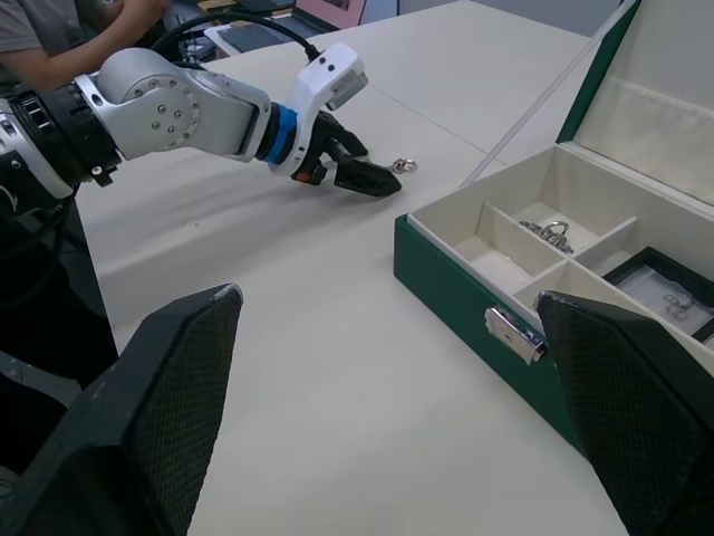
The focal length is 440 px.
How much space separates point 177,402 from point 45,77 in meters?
1.070

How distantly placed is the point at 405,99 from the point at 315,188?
8.30 inches

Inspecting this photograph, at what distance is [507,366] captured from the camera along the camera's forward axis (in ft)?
0.865

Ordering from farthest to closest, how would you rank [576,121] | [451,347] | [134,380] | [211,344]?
1. [576,121]
2. [451,347]
3. [211,344]
4. [134,380]

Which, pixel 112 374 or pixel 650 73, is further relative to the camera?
pixel 650 73

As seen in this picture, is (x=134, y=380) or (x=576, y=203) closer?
(x=134, y=380)

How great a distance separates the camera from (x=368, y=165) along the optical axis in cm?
38.5

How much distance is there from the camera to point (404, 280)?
13.07 inches

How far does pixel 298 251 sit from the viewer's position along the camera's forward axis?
36.8 cm

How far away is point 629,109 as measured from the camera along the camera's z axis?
1.070 ft

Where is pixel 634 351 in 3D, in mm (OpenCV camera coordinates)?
(45, 14, 70)

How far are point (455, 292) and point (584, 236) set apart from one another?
15.4cm

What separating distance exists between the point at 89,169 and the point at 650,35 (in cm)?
39.4

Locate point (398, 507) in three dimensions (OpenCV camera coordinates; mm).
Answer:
(21, 125, 225)

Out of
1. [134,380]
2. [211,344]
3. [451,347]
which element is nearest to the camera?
[134,380]

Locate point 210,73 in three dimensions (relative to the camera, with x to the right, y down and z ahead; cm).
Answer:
(-10.4, -13.7, 30.5)

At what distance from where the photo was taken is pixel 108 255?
378mm

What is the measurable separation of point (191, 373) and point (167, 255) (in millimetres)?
333

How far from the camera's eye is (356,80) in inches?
14.16

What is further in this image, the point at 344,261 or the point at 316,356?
the point at 344,261

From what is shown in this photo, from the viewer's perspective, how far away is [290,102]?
0.363m

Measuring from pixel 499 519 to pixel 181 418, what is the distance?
0.208m

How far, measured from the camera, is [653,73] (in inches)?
12.14
